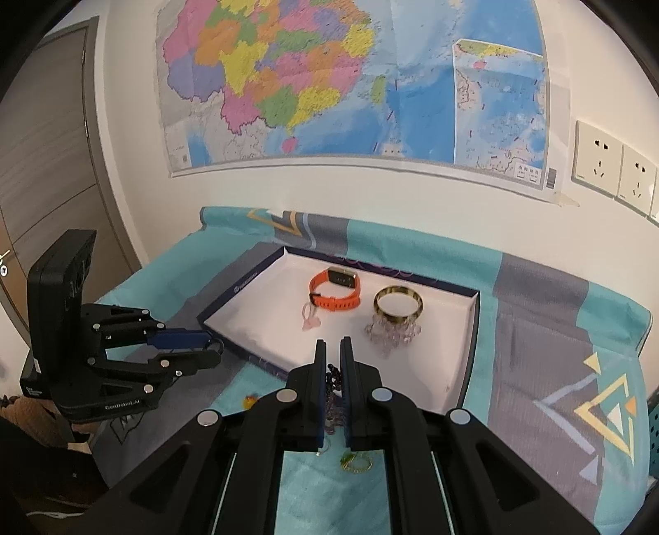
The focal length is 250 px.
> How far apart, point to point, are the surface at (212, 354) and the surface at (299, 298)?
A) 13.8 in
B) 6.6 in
B) 6.6 in
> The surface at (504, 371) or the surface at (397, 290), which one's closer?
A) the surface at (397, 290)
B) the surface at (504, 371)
B) the surface at (504, 371)
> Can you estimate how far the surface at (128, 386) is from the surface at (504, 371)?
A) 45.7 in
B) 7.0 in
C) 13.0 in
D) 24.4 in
C) 13.0 in
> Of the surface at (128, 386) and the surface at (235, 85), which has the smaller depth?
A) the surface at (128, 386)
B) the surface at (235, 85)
A) the surface at (128, 386)
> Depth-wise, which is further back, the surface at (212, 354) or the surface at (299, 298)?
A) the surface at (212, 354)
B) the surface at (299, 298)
B) the surface at (299, 298)
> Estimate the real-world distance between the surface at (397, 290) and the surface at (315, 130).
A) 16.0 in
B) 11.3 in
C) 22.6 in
B) 11.3 in
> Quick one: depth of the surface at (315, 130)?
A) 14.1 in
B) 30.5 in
A) 14.1 in
